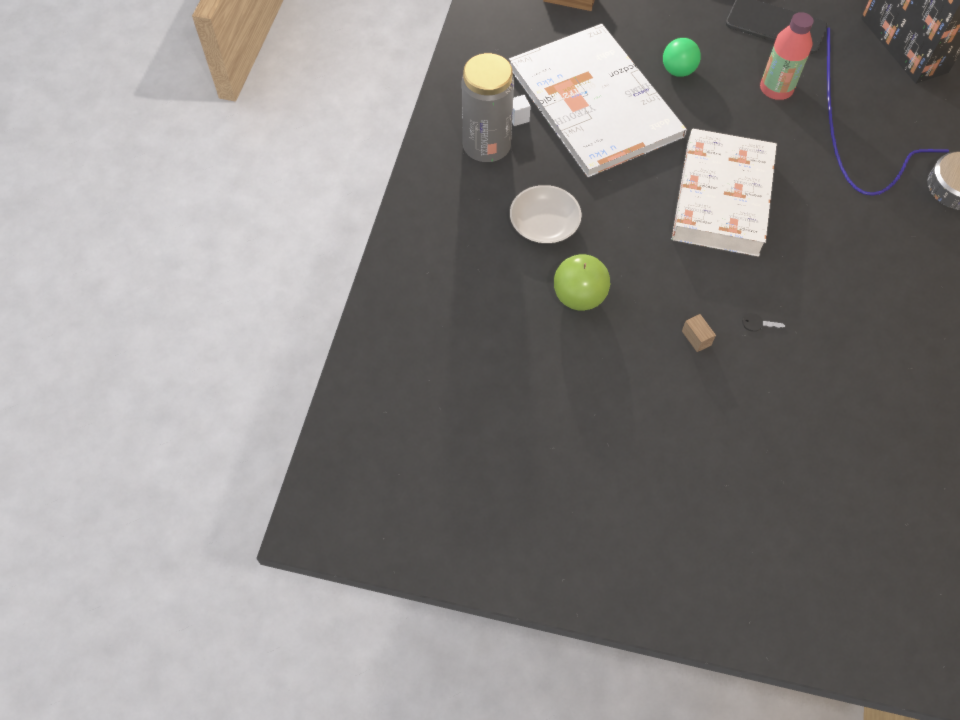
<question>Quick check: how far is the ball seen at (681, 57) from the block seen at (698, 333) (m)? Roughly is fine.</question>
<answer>0.5 m</answer>
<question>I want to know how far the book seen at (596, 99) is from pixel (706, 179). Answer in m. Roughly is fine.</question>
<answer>0.2 m</answer>
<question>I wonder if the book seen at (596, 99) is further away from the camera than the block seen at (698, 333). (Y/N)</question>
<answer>Y</answer>
